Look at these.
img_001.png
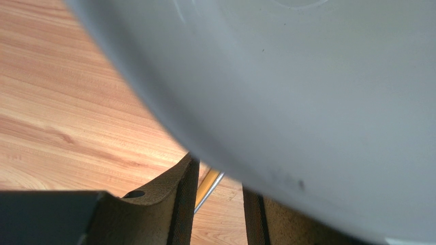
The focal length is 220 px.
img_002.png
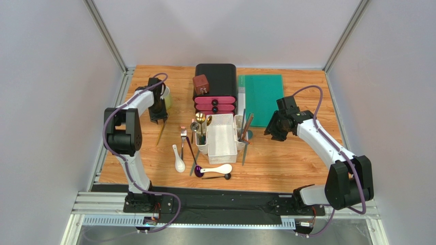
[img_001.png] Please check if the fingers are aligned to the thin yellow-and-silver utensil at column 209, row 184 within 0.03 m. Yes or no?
no
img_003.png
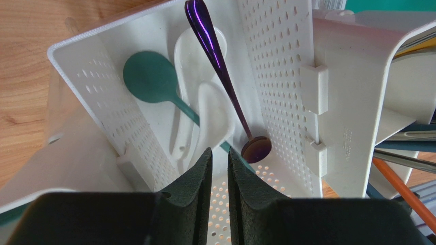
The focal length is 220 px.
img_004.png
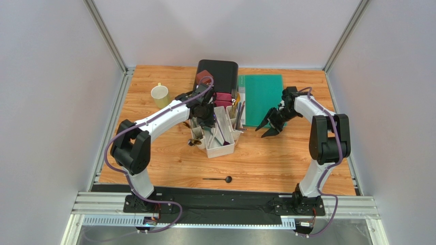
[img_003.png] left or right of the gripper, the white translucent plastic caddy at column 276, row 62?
right
